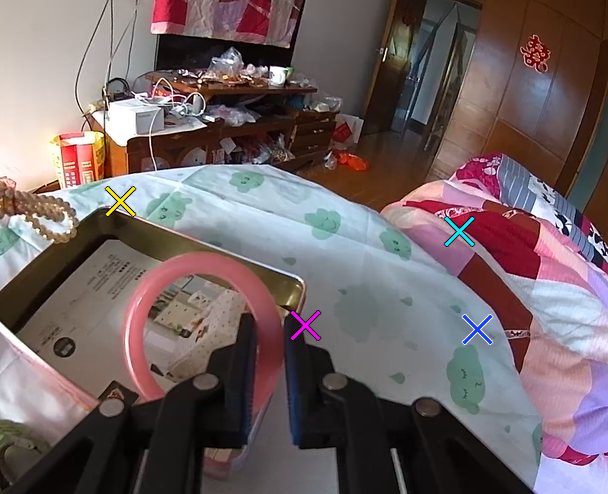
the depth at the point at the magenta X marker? 25.5 cm
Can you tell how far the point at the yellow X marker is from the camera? 30.3 cm
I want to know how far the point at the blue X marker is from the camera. 28.7 cm
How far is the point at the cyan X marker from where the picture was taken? 54.9 cm
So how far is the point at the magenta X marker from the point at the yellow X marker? 24.7 cm
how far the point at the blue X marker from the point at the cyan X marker 31.0 cm
